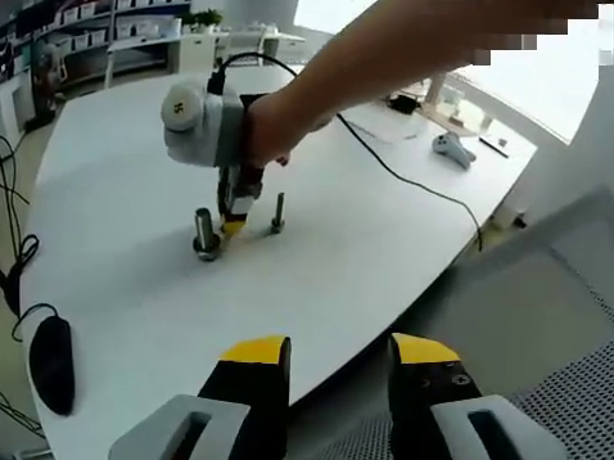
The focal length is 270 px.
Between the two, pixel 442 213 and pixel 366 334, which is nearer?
pixel 366 334

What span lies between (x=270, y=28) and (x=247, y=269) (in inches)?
155.49

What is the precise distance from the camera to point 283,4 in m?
3.357

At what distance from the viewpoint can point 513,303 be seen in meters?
0.233

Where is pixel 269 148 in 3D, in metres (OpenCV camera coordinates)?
(-0.038, -0.080, 0.257)

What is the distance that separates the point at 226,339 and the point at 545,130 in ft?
8.669

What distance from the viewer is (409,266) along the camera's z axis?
0.372 metres

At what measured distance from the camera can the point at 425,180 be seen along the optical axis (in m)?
0.573

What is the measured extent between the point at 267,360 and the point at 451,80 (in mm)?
2880

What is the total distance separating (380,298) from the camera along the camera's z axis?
326 millimetres

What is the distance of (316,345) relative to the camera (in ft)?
0.889

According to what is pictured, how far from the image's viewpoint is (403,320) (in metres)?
0.320

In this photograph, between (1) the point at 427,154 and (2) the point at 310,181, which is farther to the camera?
(1) the point at 427,154

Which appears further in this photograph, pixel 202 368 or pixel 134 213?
pixel 134 213

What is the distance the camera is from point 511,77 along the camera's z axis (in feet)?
5.553

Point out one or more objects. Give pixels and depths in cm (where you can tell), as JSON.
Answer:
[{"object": "black cable", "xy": [420, 185]}, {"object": "white mesh chair", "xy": [576, 368]}, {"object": "black mouse", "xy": [52, 364]}, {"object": "threaded stud", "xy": [278, 212], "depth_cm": 36.8}, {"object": "short metal cylinder", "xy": [208, 234], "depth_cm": 30.8}, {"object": "white table", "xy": [138, 316], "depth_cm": 25.0}]

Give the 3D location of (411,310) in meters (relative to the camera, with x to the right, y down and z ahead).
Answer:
(0.138, 0.110, 0.333)

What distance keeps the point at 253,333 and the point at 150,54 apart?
5.078 metres
